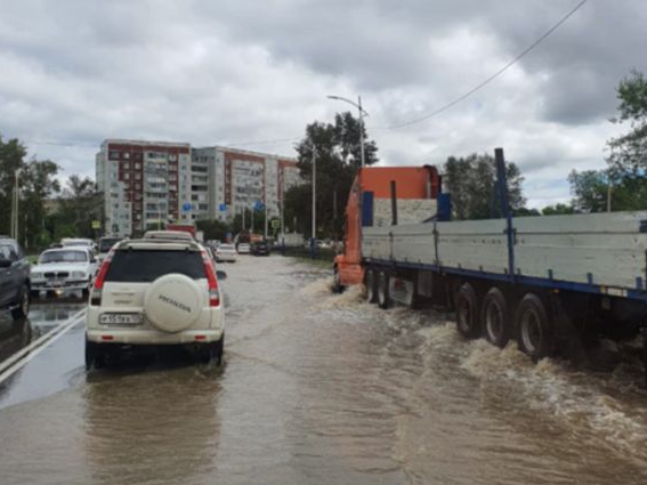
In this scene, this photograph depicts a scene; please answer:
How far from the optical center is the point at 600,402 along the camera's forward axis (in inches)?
280

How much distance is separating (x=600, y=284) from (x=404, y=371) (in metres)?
2.82

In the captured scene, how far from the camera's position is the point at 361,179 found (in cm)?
1865

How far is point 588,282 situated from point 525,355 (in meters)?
2.07

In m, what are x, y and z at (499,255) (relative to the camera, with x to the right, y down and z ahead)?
(2.47, 0.18, 9.98)

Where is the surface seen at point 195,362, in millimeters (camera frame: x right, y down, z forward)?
(-1705, 1599, 9581)

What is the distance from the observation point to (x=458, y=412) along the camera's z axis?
688 cm

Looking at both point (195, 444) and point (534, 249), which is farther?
point (534, 249)

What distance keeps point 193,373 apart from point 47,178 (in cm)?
6604

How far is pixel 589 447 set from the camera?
5.62 meters

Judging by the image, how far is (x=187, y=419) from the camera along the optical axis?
6625 mm

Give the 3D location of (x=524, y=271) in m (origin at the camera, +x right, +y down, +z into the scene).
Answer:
(2.60, 0.37, 9.20)

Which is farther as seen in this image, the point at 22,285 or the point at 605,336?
the point at 22,285

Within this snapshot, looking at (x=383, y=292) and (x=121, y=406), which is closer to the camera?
(x=121, y=406)

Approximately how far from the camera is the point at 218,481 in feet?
16.0

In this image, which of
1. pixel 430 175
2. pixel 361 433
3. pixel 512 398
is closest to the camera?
pixel 361 433

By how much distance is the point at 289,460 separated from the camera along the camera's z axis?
536 centimetres

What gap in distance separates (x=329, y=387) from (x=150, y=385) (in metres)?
2.03

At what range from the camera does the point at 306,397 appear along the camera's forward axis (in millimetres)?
7596

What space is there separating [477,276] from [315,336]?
3.12 m

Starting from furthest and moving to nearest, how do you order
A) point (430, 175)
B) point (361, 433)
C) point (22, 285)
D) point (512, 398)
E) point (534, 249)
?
point (430, 175)
point (22, 285)
point (534, 249)
point (512, 398)
point (361, 433)

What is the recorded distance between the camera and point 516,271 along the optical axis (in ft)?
30.9

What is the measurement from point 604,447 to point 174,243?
18.4 ft
